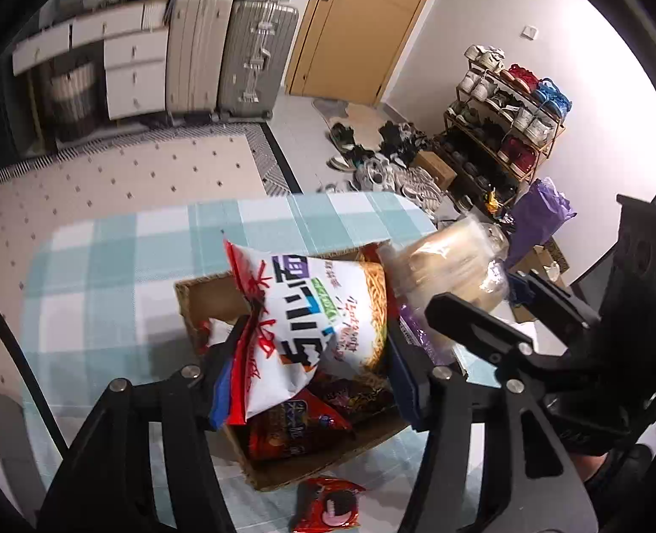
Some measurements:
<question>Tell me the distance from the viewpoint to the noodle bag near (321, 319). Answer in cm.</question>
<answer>The camera sees the noodle bag near (321, 319) at a depth of 9.9 centimeters.</answer>
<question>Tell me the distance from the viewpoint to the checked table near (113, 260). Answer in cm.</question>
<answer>The camera sees the checked table near (113, 260) at a depth of 24.9 centimeters.</answer>
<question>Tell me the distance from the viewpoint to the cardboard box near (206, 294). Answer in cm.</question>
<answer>The camera sees the cardboard box near (206, 294) at a depth of 18.4 centimeters.</answer>
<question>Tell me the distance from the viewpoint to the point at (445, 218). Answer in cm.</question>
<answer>The camera sees the point at (445, 218) at a depth of 133.6 centimeters.</answer>
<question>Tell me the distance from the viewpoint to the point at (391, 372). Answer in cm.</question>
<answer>The camera sees the point at (391, 372) at a depth of 9.6 centimeters.</answer>
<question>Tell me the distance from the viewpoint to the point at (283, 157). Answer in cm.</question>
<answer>The camera sees the point at (283, 157) at a depth of 120.9 centimeters.</answer>
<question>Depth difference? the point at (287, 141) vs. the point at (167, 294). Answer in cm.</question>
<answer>With the point at (167, 294) set to zero depth, the point at (287, 141) sits at 104.6 centimeters.</answer>
